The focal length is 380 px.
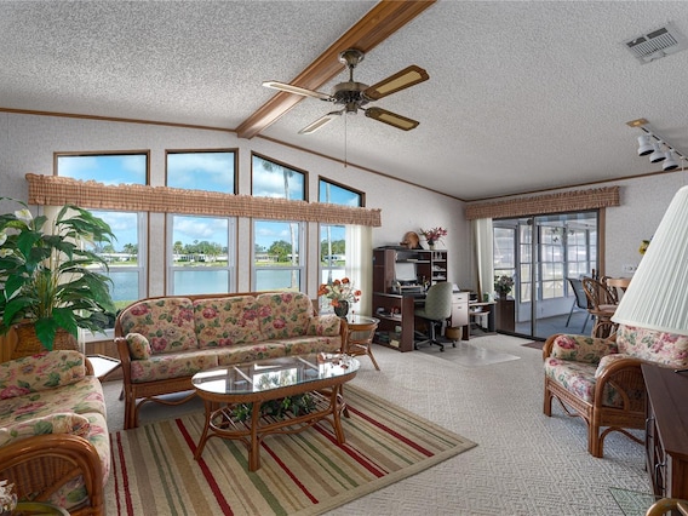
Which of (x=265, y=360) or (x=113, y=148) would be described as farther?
(x=113, y=148)

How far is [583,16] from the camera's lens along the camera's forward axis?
2.24 m

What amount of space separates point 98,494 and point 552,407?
3331mm

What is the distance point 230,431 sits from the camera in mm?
2442

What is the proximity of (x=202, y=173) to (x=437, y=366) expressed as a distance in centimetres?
375

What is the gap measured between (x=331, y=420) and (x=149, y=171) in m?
3.42

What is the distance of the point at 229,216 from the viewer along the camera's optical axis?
4.75 meters

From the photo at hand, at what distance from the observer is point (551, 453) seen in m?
2.52

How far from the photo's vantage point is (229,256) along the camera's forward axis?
4.87 metres

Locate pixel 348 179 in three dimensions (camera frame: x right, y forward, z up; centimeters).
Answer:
(6, 580, 120)

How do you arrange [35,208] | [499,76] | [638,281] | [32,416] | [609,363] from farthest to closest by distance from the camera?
1. [35,208]
2. [499,76]
3. [609,363]
4. [32,416]
5. [638,281]

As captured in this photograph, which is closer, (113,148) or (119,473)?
(119,473)

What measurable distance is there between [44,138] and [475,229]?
20.7ft

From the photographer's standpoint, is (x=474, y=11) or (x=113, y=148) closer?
(x=474, y=11)

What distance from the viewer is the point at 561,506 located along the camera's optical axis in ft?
6.54

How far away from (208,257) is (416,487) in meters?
3.58

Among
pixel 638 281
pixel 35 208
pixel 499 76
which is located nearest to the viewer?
pixel 638 281

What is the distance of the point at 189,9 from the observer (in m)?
2.34

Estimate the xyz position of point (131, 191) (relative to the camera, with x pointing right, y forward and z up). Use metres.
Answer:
(-2.32, 4.11, 0.72)

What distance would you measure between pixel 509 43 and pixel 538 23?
23cm

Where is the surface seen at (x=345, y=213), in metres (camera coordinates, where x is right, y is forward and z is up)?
(0.03, 5.59, 0.65)

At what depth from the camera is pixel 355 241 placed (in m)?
5.83

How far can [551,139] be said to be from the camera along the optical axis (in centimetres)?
404
